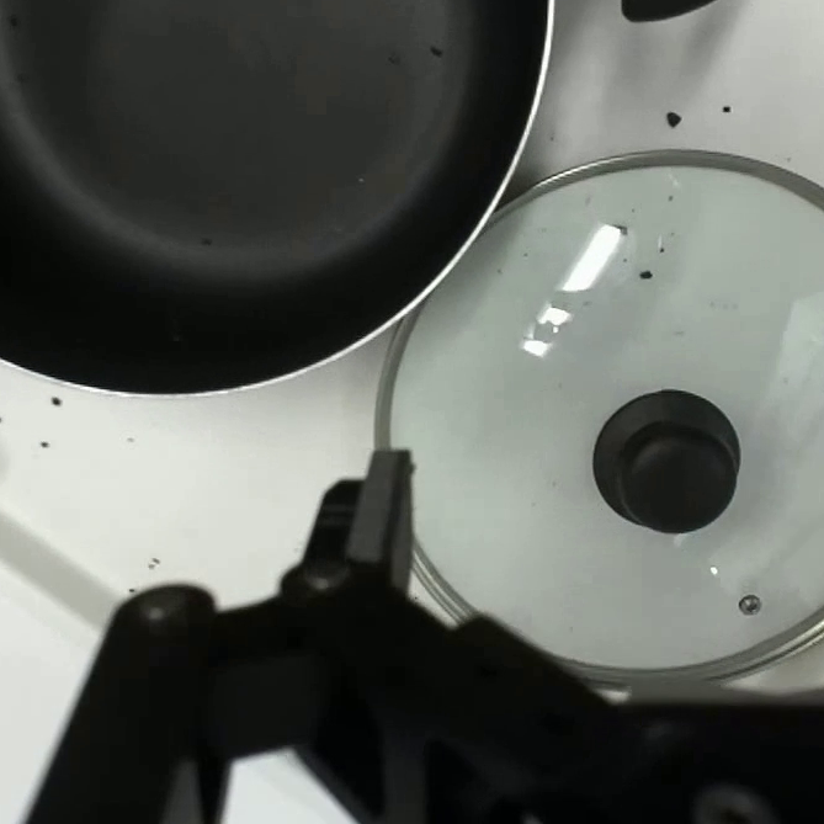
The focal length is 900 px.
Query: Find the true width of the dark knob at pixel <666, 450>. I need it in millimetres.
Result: 61 millimetres
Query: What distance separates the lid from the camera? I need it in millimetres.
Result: 405 millimetres
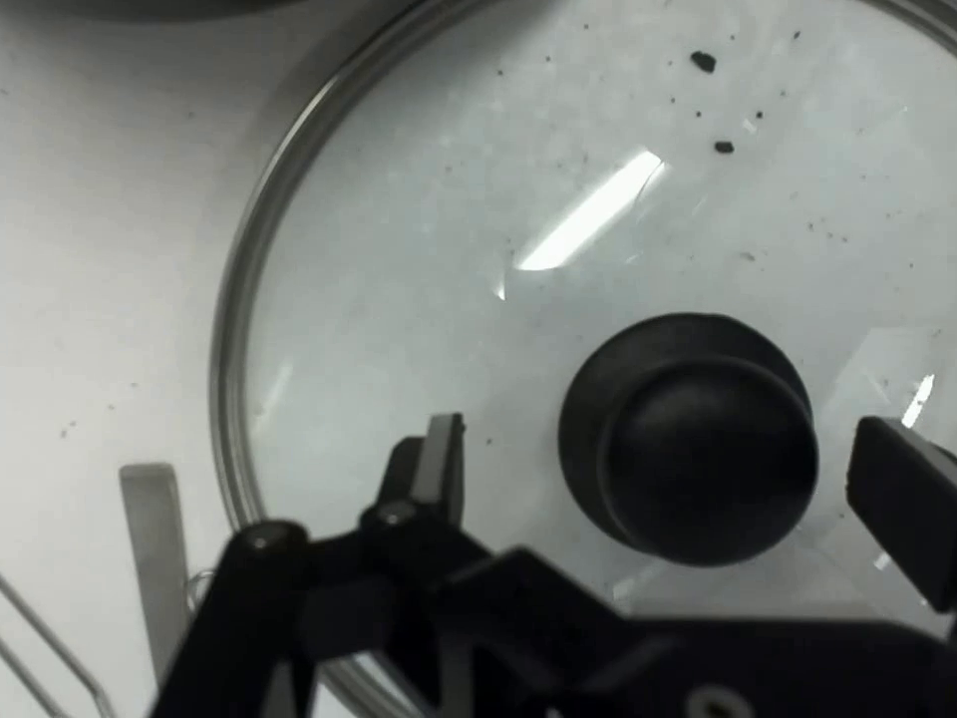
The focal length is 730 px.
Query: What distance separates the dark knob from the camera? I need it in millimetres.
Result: 167 millimetres
